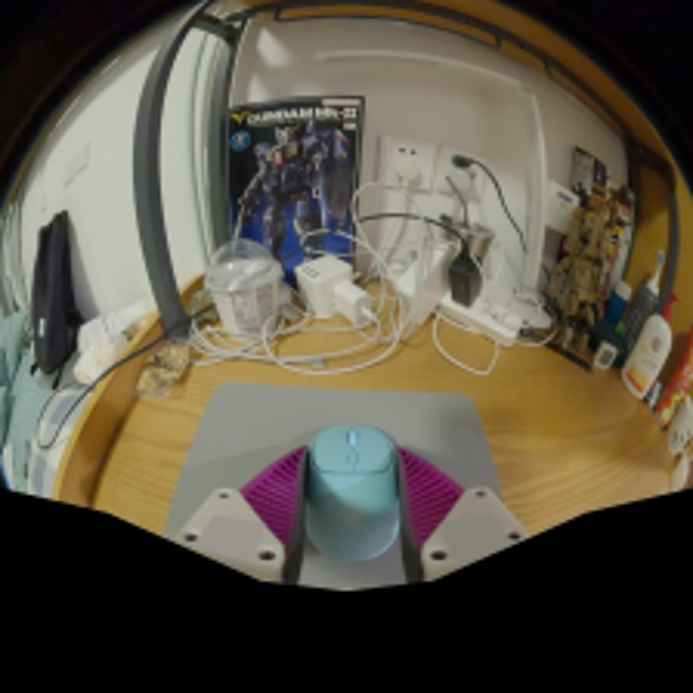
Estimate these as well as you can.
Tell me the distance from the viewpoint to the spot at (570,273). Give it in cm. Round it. 33
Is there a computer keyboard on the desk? No, there isn't
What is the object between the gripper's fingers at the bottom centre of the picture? A computer mouse
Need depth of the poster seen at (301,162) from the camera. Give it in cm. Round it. 29
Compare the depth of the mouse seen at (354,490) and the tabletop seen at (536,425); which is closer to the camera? mouse
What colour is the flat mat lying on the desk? Grey
